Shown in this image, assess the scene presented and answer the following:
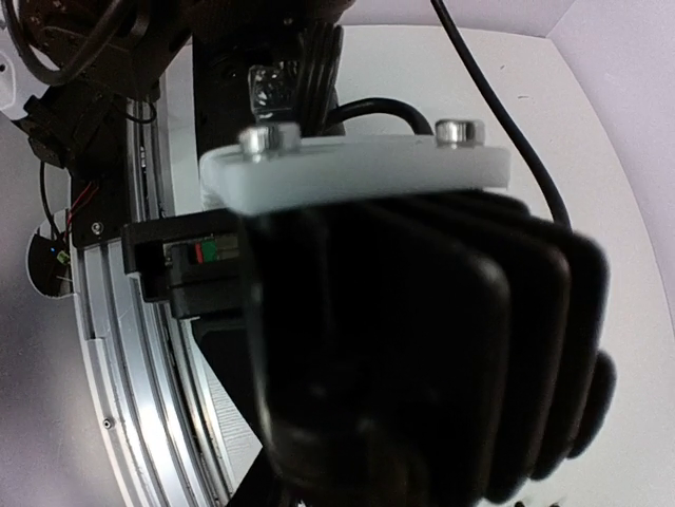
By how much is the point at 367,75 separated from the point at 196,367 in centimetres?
40.7

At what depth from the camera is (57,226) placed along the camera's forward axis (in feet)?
1.07

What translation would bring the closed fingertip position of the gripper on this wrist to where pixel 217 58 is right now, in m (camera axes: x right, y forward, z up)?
(-0.039, 0.019, 0.122)

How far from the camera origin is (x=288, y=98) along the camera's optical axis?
110 mm

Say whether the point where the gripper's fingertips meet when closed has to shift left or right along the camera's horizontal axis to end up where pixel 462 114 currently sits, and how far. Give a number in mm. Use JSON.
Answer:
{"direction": "right", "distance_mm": 181}

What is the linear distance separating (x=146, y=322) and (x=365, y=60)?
1.385 ft

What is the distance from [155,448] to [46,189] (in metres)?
0.32

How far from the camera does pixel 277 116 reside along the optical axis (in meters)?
0.11

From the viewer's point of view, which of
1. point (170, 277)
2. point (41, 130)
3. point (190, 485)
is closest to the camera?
point (170, 277)

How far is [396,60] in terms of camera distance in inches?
17.98

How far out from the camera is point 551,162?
1.487 ft

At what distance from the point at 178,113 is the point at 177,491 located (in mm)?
417

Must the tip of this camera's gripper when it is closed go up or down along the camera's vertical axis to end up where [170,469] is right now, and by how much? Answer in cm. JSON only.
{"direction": "down", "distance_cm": 15.6}

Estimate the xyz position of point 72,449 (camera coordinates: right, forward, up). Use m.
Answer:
(-0.269, 0.274, -0.203)

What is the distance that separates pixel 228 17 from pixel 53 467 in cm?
43.7

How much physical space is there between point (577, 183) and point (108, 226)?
0.62 m

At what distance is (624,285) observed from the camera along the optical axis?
42.2cm

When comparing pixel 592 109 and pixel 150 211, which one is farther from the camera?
pixel 592 109

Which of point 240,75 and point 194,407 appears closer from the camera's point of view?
point 240,75

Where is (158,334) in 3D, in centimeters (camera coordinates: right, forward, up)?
(-16.6, 32.0, -7.8)

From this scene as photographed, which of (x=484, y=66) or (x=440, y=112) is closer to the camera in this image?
(x=440, y=112)

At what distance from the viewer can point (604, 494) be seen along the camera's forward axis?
13.22 inches

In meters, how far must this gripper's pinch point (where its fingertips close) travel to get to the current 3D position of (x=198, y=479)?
0.29

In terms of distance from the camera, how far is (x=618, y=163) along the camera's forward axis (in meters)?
0.49

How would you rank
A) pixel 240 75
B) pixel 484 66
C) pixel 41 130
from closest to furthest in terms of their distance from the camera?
1. pixel 240 75
2. pixel 41 130
3. pixel 484 66

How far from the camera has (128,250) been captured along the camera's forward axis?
0.285ft

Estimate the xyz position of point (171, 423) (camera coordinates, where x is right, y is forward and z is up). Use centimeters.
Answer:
(-15.2, 30.0, -16.2)
